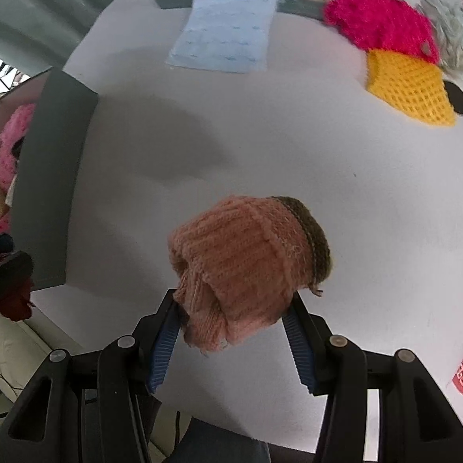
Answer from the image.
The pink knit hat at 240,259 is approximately 68mm in width.
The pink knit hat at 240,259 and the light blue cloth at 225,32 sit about 263mm from each other.
